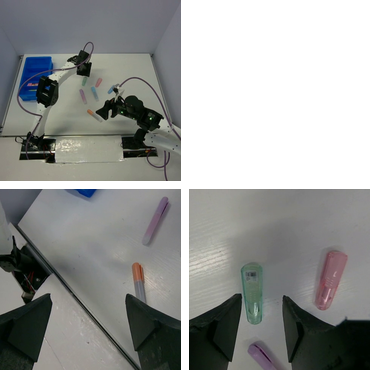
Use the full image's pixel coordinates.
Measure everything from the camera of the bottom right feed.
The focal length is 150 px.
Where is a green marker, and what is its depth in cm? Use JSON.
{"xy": [251, 293], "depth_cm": 19.1}
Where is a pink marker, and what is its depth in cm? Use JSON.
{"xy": [331, 280], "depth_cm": 20.2}
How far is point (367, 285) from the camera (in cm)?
22.1
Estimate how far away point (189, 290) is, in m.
0.193
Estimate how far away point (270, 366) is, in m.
0.226
